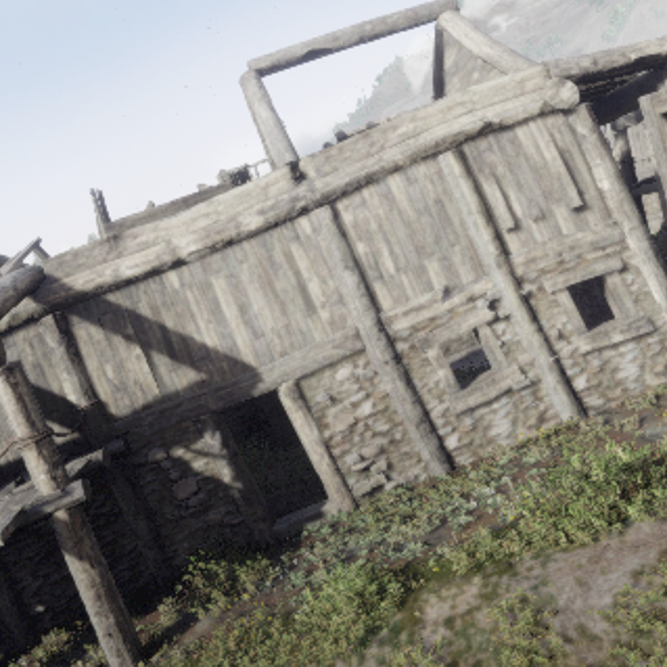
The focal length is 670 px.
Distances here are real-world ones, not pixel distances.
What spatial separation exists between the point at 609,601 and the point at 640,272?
21.5 ft

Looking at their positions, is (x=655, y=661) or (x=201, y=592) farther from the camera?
(x=201, y=592)

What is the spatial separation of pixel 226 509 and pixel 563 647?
6462mm

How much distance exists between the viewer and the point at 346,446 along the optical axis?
11.4 meters

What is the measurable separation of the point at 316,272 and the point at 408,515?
13.9 feet

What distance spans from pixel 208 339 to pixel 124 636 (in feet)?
14.9

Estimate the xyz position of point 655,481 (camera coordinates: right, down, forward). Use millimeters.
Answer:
(4195, 1925, 8467)

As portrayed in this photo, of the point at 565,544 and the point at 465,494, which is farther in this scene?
the point at 465,494

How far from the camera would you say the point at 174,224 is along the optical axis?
1122 cm

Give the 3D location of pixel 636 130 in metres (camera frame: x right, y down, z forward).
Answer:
(11.16, -7.45, 23.86)

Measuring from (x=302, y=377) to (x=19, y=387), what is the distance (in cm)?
427

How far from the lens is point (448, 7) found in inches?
599

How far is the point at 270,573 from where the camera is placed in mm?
10419

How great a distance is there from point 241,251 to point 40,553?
6.02 meters

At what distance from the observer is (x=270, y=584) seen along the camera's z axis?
10.2 metres

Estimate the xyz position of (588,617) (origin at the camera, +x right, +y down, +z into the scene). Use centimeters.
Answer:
(258, 286, 662)

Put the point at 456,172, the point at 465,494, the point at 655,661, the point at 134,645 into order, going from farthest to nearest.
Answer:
1. the point at 456,172
2. the point at 465,494
3. the point at 134,645
4. the point at 655,661

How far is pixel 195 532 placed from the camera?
1146 cm

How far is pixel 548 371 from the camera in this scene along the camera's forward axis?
11.3 metres

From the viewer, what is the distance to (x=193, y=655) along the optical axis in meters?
9.04

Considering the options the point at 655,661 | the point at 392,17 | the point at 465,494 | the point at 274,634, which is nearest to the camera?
the point at 655,661

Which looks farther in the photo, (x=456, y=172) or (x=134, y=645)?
(x=456, y=172)

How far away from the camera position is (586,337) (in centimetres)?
1137
